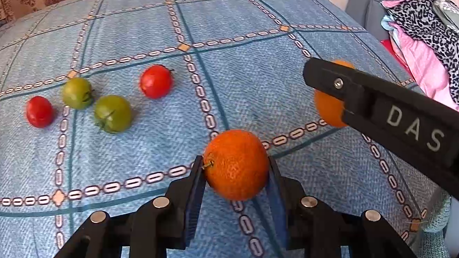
For someone standing in front of the camera and facing it, is the red tomato at (x=155, y=81) to their left or right?

right

To crop this photo so the red tomato at (x=155, y=81) is cut out but the orange at (x=234, y=158) stays in, which side should be trimmed: left or right?

left

A scanner reads this picture one horizontal line at a time, beginning with the top line. Which of the red tomato at (x=155, y=81) or the orange at (x=234, y=158) does it reach first?

the red tomato

Taking the top-left corner as the origin, which would have the maximum y pixel coordinate, the orange at (x=234, y=158) or the red tomato at (x=155, y=81)?

the orange

